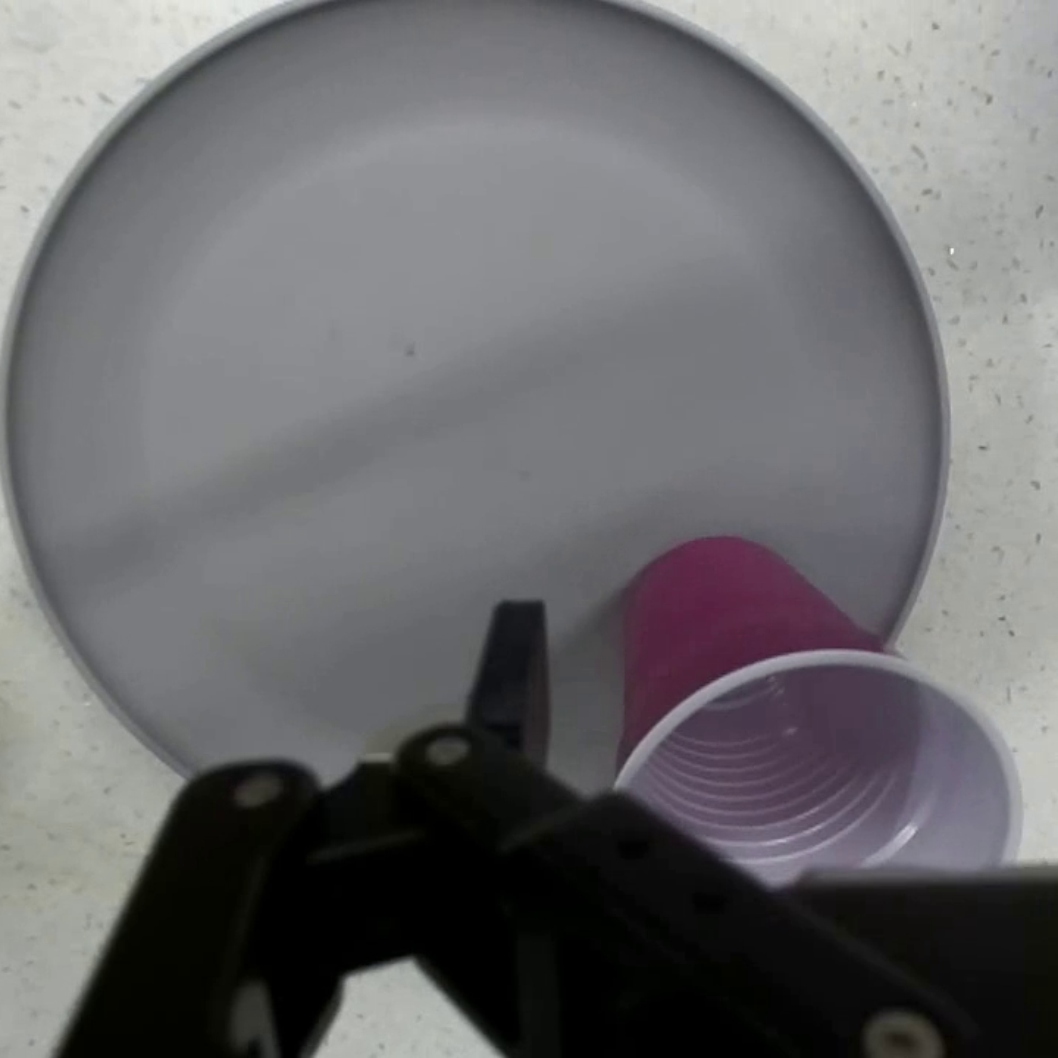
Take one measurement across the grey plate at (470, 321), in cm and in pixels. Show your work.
Real size ≈ 26.0 cm
Opposite edges: (3, 393), (942, 393)
Size in the image = 942 − 3 = 939 px
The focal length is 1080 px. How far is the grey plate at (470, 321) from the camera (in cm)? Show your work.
Distance from the camera = focal length × real size / size in the image = 1080 × 26.0 / 939 = 29.9 cm
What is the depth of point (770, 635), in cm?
23.6
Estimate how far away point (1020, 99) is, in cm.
29.7
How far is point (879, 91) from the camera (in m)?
0.293
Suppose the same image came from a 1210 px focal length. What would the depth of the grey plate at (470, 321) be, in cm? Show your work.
Distance from the camera = focal length × real size / size in the image = 1210 × 26.0 / 939 = 33.5 cm
